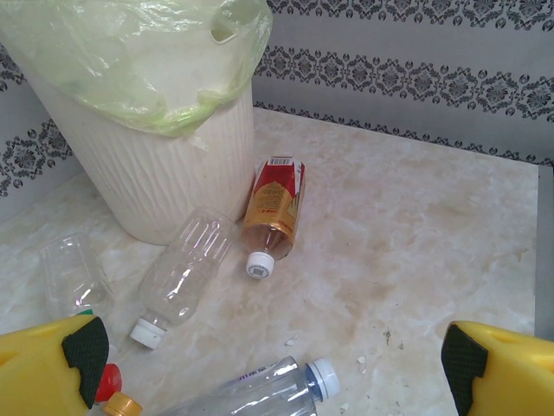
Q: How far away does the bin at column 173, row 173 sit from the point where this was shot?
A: Looks like 0.376 m.
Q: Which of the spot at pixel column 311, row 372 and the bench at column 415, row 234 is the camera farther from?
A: The bench at column 415, row 234 is deeper.
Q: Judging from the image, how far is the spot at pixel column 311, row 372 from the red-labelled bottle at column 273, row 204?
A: It comes to 0.196 m.
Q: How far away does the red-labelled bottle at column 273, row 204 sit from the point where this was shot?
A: Its depth is about 0.417 m.
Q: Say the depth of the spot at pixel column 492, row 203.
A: Depth: 0.480 m.
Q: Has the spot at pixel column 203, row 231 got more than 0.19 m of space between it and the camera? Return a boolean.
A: true
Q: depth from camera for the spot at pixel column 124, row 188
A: It's 0.391 m away.
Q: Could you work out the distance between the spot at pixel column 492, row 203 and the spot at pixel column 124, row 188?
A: Somewhere around 0.492 m.
